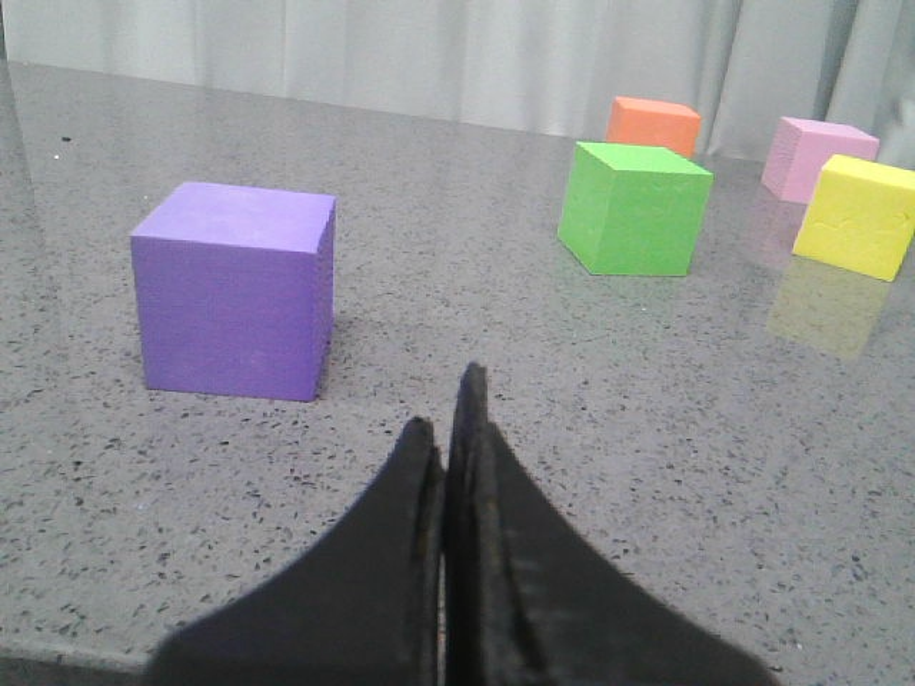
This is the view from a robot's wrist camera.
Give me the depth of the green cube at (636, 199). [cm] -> 38
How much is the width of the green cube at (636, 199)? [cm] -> 8
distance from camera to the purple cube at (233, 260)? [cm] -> 23
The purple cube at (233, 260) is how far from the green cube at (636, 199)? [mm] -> 234
